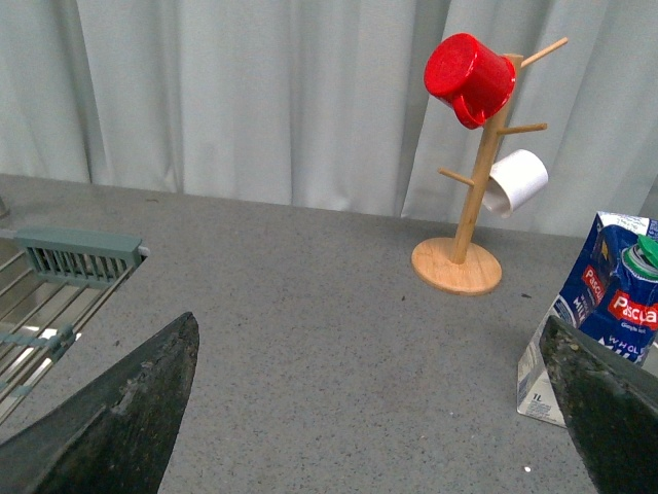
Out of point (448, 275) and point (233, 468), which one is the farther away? point (448, 275)
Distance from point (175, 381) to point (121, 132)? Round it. 73 centimeters
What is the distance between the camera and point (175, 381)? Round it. 9 centimeters
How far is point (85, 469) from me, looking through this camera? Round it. 6 centimeters
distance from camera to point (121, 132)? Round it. 70 centimeters
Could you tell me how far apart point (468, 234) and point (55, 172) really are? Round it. 74 centimeters
